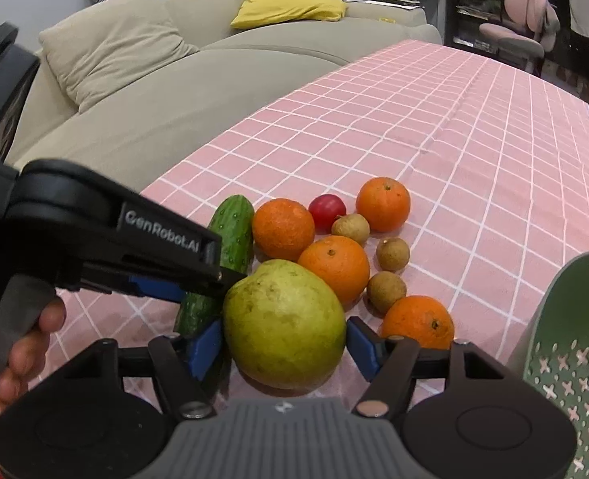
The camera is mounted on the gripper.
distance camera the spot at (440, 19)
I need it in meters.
1.800m.
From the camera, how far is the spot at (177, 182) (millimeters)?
318mm.
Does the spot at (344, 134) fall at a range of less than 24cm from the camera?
No.
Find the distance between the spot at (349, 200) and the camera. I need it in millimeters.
266mm.
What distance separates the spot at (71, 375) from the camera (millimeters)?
59mm.
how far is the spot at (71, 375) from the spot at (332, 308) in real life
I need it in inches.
3.9in.
